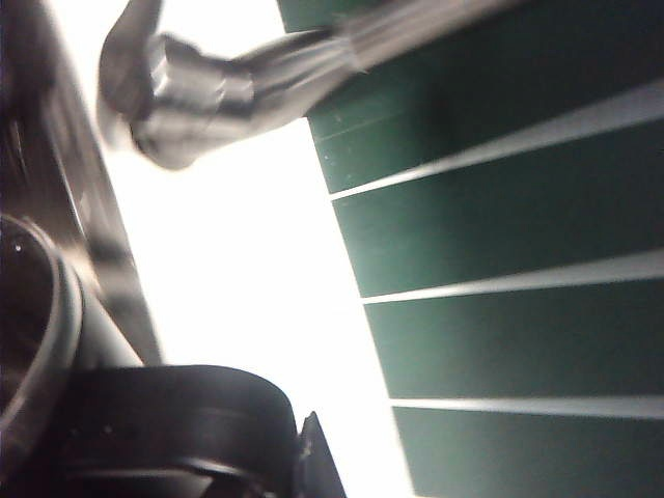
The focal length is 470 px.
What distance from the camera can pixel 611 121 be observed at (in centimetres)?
23.9

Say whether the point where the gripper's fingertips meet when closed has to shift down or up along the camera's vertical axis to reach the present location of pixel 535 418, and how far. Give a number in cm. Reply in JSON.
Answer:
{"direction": "down", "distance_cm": 6.8}

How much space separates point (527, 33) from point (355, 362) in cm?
23.5

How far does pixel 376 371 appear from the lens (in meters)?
0.34

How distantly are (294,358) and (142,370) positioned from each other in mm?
280

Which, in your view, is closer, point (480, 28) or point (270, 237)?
point (480, 28)

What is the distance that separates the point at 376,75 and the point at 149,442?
267 millimetres

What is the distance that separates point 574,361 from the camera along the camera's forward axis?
275mm

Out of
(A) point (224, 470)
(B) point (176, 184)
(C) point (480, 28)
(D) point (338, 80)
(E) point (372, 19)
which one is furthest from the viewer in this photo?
(B) point (176, 184)

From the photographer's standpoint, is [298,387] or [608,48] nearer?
[608,48]

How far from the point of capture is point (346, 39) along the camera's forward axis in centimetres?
20.7

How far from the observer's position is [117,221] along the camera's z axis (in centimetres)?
25.5

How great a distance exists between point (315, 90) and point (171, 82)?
0.219 ft

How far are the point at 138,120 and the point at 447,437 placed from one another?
0.900 feet

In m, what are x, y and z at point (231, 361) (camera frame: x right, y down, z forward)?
(-0.069, 0.074, 0.308)

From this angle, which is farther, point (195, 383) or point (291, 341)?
point (291, 341)

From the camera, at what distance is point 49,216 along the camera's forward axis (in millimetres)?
232

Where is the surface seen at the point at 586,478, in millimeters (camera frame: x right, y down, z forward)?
(150, 140, 285)

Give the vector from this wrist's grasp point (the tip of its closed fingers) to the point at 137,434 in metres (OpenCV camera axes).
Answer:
(-0.024, -0.007, -0.019)

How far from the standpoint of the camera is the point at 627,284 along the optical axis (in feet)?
0.83

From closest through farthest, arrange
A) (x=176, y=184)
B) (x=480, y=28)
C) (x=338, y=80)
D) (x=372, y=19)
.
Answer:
(x=372, y=19) < (x=338, y=80) < (x=480, y=28) < (x=176, y=184)

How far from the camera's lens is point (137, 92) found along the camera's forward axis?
190 mm

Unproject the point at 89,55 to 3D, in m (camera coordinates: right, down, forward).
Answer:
(-0.137, -0.106, 0.262)

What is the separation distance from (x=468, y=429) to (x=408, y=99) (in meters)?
0.22

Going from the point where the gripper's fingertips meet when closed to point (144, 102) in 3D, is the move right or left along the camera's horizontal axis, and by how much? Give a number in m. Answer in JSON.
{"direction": "left", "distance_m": 0.070}

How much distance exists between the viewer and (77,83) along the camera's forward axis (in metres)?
0.25

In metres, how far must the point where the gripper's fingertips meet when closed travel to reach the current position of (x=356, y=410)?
0.27
